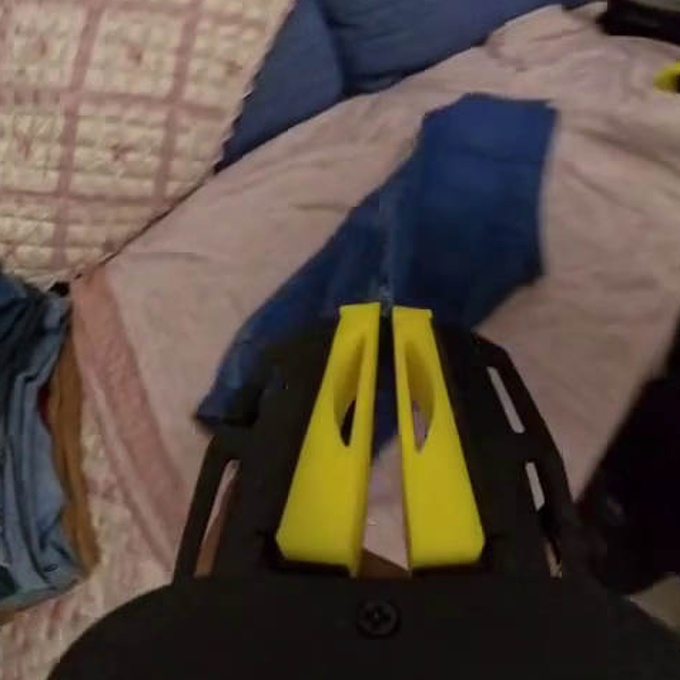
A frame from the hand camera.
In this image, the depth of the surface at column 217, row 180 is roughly 943 millimetres.
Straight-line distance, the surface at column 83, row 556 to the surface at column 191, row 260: 612 millimetres.
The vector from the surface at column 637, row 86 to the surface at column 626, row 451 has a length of 1044 millimetres.
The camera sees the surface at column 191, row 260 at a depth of 827 millimetres.
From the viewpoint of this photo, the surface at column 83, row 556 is 539 millimetres away.
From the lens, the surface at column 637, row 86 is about 774 millimetres away.
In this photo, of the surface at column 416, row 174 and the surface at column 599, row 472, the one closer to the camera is the surface at column 599, row 472.
